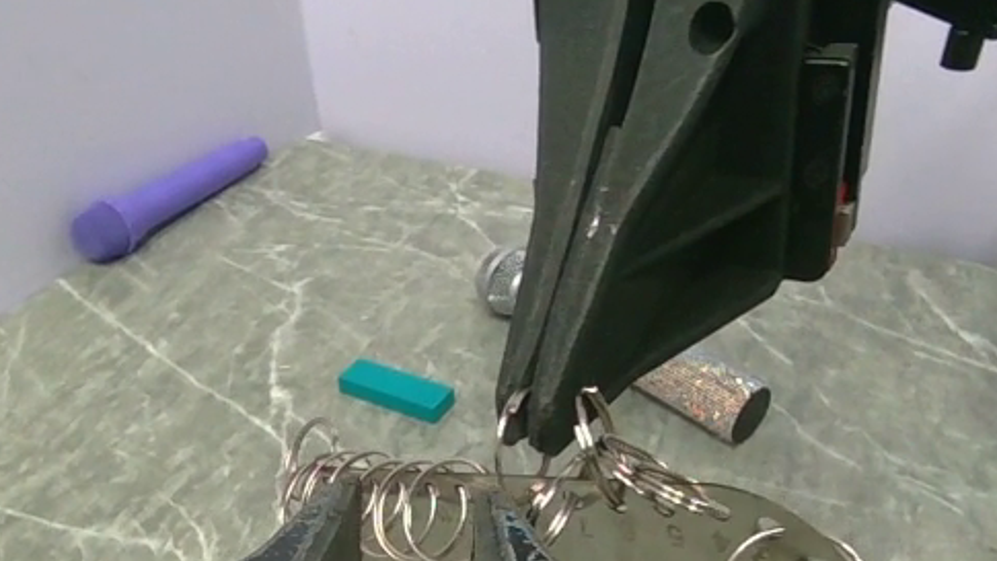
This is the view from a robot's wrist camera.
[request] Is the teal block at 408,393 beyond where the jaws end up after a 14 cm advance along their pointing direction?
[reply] yes
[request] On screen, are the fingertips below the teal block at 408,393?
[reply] yes
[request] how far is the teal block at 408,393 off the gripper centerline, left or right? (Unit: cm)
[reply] left 2.5
